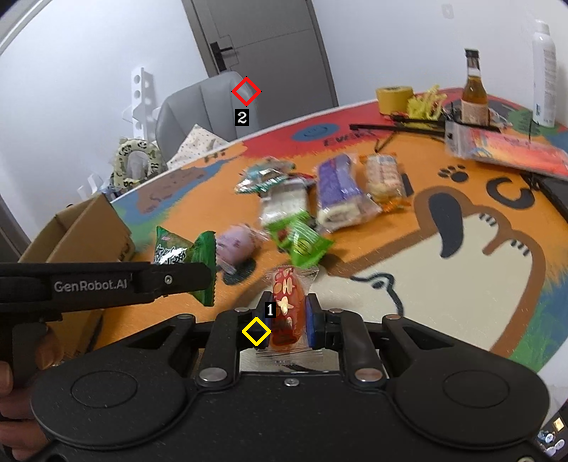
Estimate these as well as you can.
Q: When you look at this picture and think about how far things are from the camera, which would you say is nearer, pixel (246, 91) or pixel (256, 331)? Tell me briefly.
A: Pixel (256, 331) is closest.
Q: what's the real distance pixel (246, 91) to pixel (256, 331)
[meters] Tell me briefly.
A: approx 1.071 m
